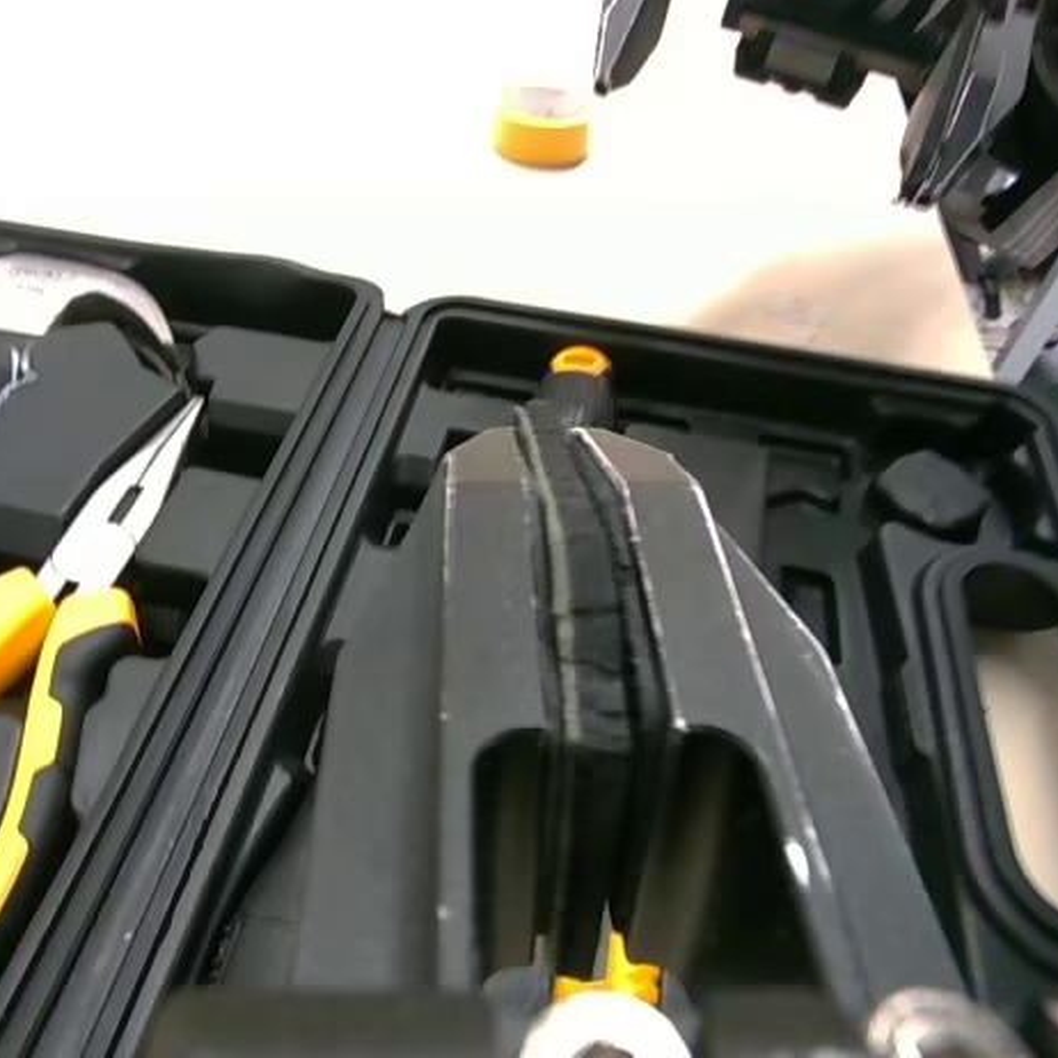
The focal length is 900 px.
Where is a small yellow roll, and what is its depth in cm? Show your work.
Position in the image: (541, 131)
Edge pixels: (493, 127), (587, 127)
Size in the image = 587 - 493 = 94 px
Real size ~ 4.7 cm
Depth = focal length * real size / size in the image = 900 * 4.7 / 94 = 45.0 cm
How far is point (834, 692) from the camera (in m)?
0.06
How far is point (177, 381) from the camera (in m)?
0.24
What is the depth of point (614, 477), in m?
0.07
